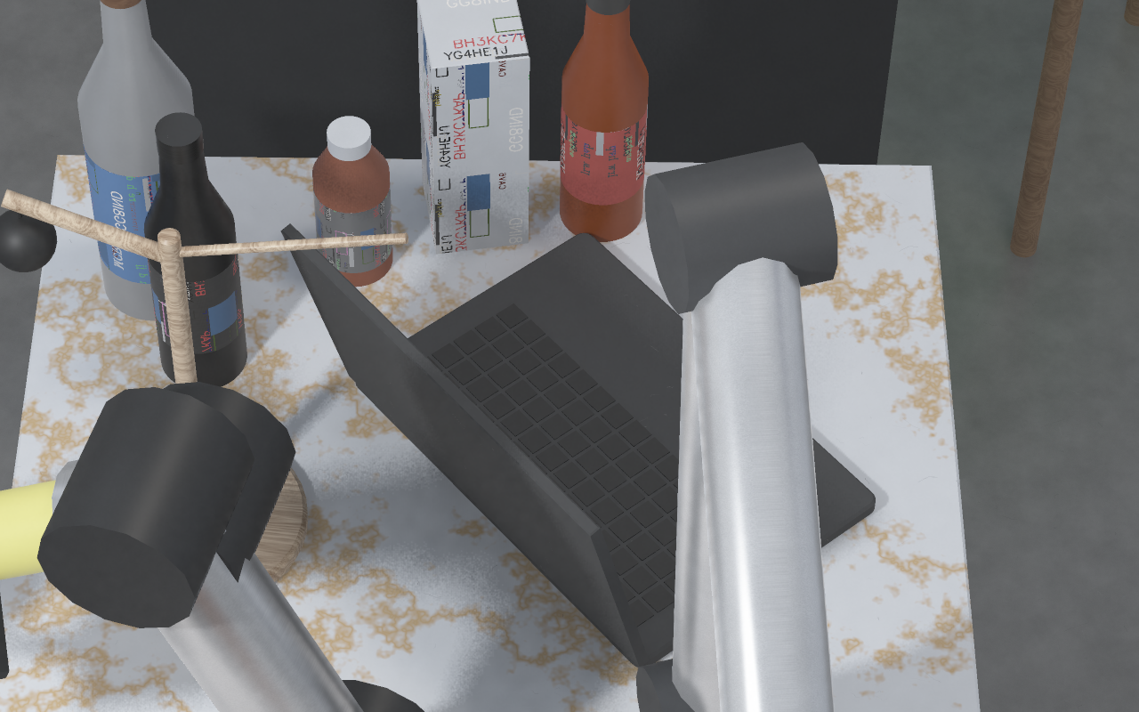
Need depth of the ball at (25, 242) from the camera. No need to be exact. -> 198 centimetres
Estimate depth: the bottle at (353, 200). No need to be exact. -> 227 centimetres
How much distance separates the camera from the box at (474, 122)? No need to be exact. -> 226 centimetres
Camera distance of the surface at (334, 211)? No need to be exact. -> 228 centimetres
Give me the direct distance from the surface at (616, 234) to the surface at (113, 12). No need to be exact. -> 43 centimetres
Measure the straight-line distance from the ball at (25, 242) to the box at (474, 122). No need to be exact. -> 39 centimetres
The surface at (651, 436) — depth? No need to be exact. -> 224 centimetres
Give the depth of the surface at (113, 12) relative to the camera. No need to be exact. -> 211 centimetres
